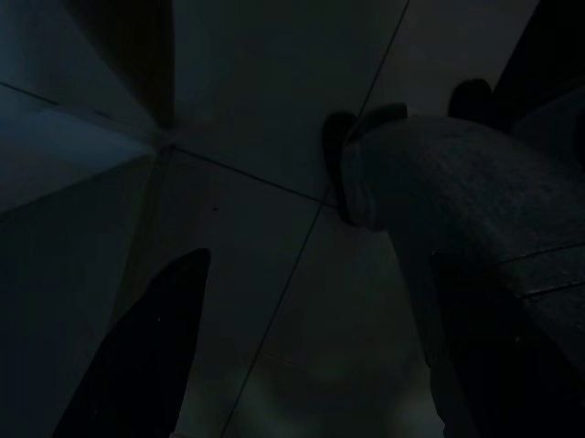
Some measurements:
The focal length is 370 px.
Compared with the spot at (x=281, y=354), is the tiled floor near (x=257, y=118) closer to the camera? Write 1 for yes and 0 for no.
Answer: 1
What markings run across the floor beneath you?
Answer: Thin dark crossing lines
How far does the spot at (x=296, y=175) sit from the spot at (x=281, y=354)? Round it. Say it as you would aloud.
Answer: thirty-four centimetres
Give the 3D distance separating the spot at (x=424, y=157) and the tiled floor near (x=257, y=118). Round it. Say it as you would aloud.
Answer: forty-two centimetres
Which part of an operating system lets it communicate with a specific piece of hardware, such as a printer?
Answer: A device driver
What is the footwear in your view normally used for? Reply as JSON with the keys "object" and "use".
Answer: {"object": "shoe", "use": "covering and protecting the foot"}
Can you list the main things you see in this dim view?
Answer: Floor, a person's legs, shoes, gripper fingers
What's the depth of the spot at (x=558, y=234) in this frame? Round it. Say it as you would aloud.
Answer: eleven centimetres
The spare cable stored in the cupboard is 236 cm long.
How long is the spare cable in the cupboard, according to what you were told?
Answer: The spare cable is 236 cm long.
